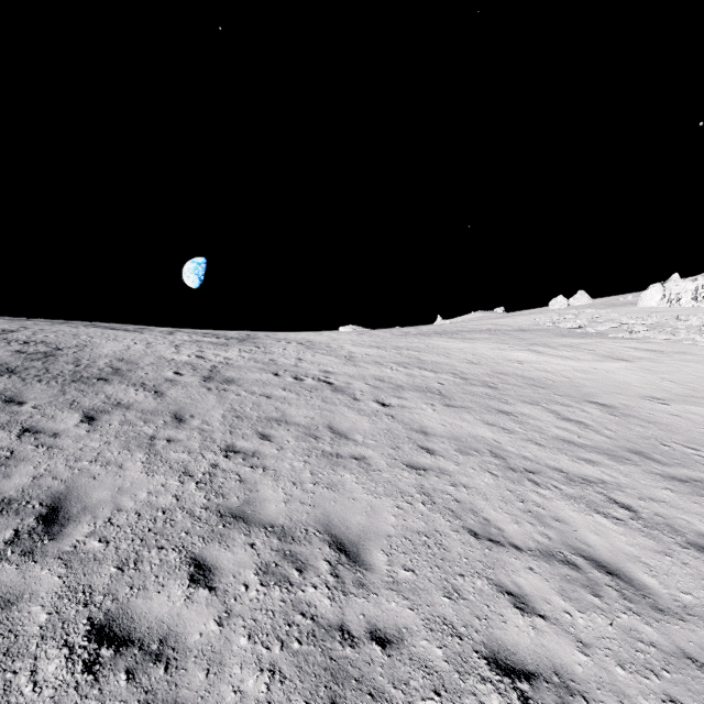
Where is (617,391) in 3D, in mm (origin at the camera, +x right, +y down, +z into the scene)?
(11444, 1682, 15164)

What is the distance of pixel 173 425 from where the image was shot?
8609 mm

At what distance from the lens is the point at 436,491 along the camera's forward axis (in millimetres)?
7055

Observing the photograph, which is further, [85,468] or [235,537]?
[85,468]

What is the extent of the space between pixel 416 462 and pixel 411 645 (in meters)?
4.39

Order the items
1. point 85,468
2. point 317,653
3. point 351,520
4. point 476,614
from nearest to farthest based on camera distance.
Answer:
1. point 317,653
2. point 476,614
3. point 351,520
4. point 85,468

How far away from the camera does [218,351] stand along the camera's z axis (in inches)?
771

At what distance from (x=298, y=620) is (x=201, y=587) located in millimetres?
1238

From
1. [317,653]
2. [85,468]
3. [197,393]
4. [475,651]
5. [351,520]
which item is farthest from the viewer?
[197,393]

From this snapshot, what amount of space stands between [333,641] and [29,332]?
25693 millimetres

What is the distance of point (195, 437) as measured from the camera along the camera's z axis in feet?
26.3

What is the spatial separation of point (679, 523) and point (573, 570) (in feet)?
11.0

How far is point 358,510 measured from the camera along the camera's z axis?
611 cm

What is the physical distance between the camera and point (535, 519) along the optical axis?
21.3 ft

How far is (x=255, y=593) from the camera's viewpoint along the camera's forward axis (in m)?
4.25

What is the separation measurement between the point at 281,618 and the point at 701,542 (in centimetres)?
749

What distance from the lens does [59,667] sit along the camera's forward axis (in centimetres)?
319

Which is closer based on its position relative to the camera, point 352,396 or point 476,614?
point 476,614

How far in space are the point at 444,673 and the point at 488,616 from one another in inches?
41.3

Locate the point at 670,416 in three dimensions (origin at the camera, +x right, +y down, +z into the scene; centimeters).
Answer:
(1140, 230, 1260)

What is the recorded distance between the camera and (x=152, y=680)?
10.5 ft

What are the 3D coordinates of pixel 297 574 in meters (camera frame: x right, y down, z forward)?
(-0.71, 2.92, 4.62)
